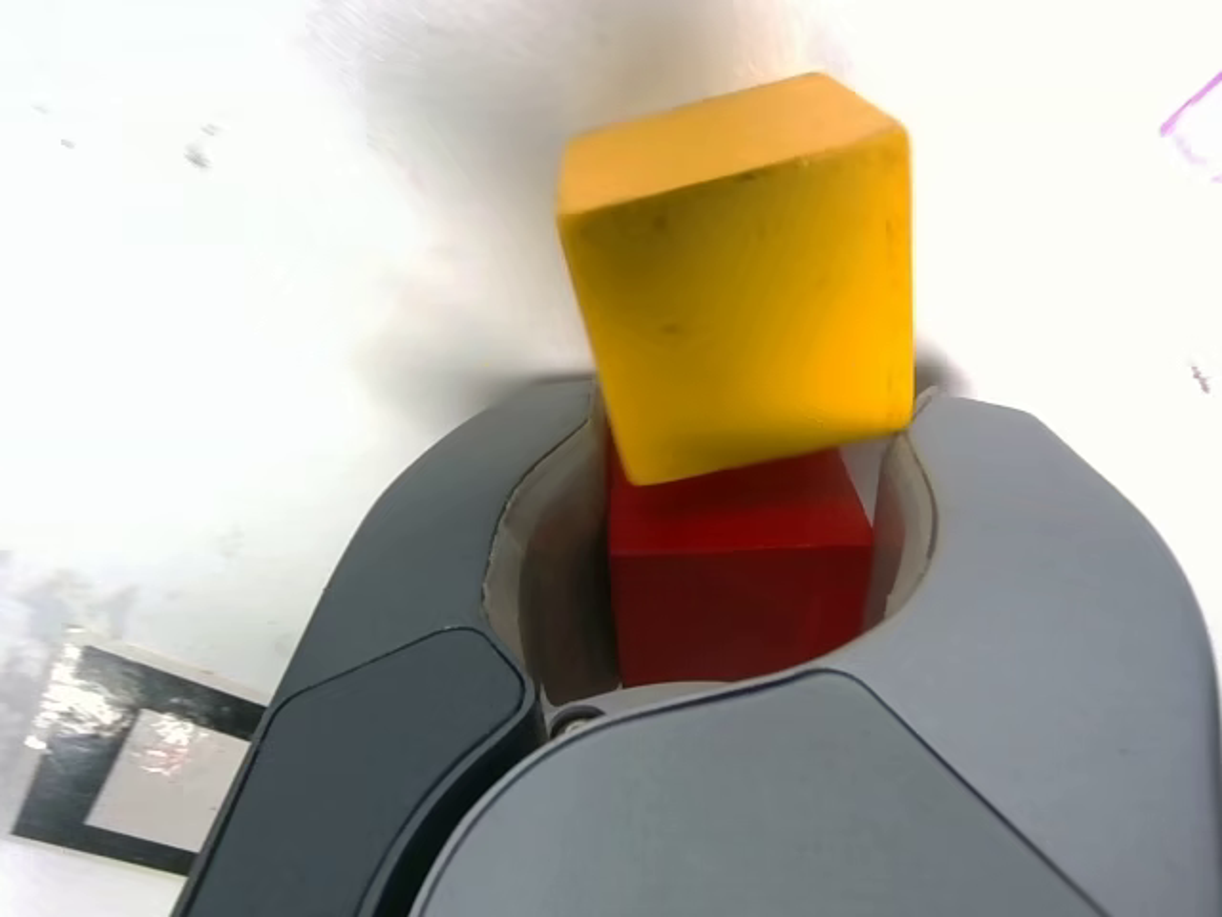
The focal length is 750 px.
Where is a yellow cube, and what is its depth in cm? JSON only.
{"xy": [736, 234], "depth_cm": 8.6}
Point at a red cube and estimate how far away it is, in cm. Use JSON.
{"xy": [739, 568], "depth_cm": 10.9}
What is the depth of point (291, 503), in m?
0.158
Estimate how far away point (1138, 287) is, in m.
0.133
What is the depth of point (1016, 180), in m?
0.122
